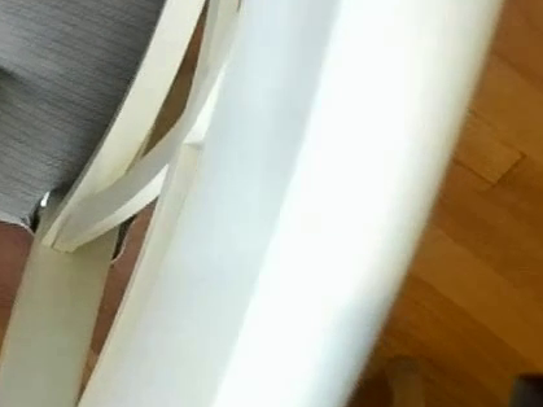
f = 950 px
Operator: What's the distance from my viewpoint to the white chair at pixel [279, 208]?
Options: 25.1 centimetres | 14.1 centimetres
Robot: 14.1 centimetres
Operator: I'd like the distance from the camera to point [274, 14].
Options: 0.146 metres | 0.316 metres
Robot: 0.146 metres
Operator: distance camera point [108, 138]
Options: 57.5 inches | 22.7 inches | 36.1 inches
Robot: 22.7 inches
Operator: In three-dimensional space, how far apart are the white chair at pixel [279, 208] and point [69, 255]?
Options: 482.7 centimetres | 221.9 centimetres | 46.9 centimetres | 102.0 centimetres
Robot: 46.9 centimetres
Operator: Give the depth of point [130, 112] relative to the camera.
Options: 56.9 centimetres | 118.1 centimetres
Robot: 56.9 centimetres
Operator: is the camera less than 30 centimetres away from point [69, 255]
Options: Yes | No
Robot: No
